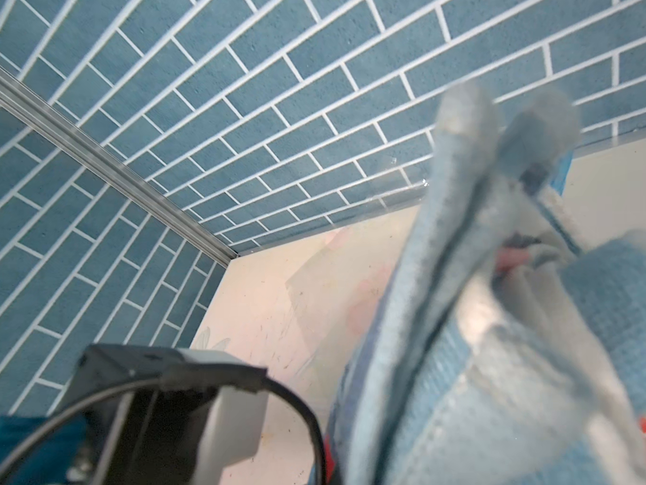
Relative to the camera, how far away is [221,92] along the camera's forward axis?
1.639 feet

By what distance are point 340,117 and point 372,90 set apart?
0.200ft

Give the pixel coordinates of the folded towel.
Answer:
[480,363]

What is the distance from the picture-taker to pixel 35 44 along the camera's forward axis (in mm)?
531

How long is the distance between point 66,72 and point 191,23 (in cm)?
24.4

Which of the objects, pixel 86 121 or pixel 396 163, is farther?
pixel 86 121

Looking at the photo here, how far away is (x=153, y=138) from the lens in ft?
2.00

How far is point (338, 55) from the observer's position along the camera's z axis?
408mm

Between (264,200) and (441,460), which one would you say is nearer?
(441,460)

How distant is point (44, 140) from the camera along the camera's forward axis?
62.8 cm

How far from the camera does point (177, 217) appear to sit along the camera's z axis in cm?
74.1

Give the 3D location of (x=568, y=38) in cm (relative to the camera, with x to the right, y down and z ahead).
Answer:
(25.7, -19.8, 31.2)

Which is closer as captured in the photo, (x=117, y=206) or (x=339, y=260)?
(x=339, y=260)

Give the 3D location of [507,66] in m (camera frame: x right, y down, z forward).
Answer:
(0.213, -0.187, 0.351)

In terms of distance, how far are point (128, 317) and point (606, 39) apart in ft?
2.64

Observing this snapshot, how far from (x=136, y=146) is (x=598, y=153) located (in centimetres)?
71.9

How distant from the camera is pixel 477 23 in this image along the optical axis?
0.33m

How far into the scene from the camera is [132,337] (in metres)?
0.65
